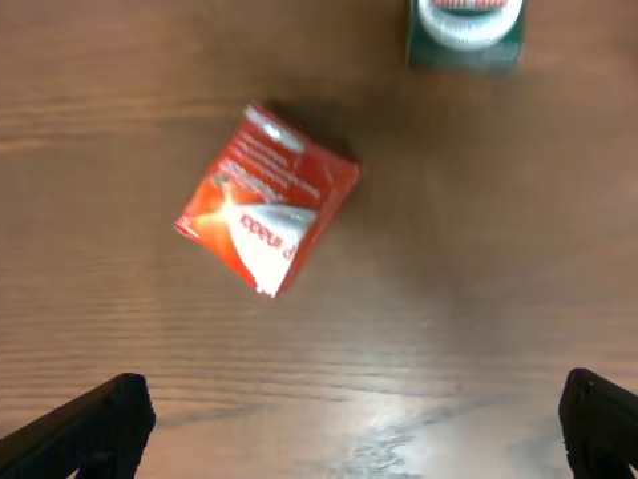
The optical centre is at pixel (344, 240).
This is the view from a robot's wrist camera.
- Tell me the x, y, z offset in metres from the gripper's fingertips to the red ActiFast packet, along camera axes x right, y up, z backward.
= -0.035, 0.063, -0.134
